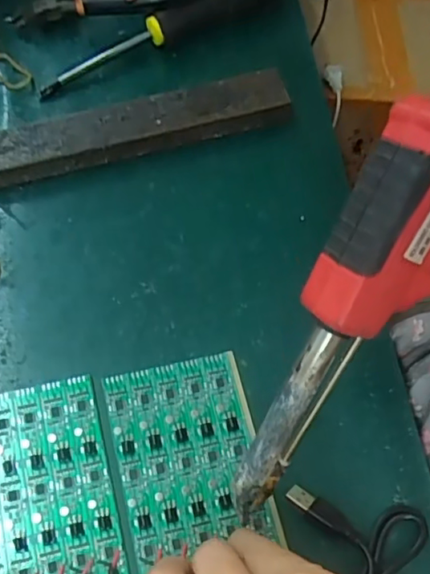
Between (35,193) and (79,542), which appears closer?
(79,542)

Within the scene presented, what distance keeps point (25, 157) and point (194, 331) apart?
0.144 meters

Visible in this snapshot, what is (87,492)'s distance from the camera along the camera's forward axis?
0.864ft

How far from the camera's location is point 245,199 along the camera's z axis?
14.05 inches

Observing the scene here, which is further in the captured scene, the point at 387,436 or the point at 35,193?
the point at 35,193

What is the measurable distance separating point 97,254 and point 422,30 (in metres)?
0.782

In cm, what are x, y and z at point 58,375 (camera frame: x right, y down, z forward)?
(-8.3, 4.9, 29.6)

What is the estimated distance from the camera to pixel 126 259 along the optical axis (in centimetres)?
33.4

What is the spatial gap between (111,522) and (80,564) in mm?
24

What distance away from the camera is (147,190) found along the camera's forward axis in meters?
0.359

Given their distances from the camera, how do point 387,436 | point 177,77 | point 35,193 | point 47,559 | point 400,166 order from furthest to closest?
point 177,77, point 35,193, point 387,436, point 47,559, point 400,166

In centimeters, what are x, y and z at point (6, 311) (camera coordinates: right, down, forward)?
(-11.6, 1.6, 31.5)

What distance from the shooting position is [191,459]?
27.5 cm

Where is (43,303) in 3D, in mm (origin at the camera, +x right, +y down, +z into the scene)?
(-96, 12, 319)

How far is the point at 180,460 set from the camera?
0.275 metres

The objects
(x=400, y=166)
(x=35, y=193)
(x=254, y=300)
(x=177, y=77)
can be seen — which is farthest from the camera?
(x=177, y=77)

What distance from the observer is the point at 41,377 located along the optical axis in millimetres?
295

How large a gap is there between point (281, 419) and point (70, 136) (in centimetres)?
22.2

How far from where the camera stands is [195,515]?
26.1cm

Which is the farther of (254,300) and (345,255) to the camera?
(254,300)

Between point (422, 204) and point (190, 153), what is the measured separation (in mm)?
205

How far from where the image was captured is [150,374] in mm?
298

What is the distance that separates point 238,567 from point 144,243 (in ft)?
0.649
